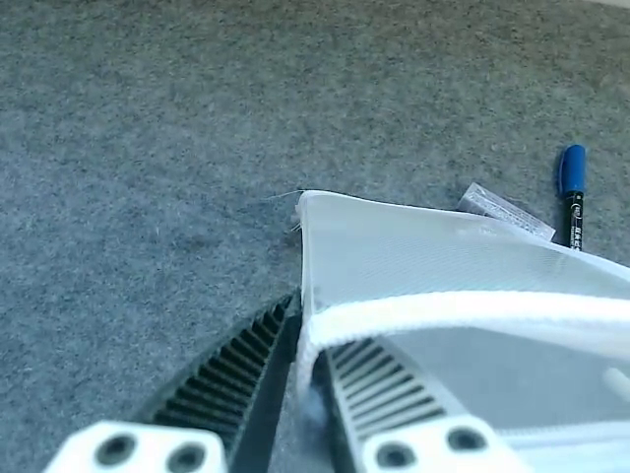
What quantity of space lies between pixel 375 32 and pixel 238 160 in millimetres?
173

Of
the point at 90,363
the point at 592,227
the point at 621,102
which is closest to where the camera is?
the point at 90,363

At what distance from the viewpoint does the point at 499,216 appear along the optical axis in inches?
11.70

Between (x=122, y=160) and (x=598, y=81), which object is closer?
(x=122, y=160)

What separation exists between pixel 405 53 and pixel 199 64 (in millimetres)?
171

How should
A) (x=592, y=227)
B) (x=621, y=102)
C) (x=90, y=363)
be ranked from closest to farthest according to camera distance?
(x=90, y=363)
(x=592, y=227)
(x=621, y=102)

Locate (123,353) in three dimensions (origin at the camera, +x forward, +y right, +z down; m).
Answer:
(0.262, -0.112, 0.069)

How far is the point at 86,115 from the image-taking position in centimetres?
34.3

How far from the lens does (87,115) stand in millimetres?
343

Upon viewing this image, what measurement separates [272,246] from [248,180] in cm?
5.5

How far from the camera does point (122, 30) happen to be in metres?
0.39

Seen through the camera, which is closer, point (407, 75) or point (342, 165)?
point (342, 165)

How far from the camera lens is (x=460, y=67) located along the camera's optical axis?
36.6 centimetres

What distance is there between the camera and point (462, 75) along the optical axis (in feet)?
1.19

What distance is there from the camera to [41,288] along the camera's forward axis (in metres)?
0.28

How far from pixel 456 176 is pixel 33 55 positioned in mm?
358

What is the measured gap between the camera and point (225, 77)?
361mm

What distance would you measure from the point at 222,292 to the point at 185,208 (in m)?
0.07

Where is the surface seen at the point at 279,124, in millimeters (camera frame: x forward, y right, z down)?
(339, -27, -84)

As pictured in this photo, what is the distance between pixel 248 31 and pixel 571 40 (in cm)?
27.7

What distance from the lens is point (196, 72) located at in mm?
363

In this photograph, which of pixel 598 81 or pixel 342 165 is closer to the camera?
pixel 342 165

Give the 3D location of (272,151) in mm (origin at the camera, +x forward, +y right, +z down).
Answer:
(327, -32, -62)
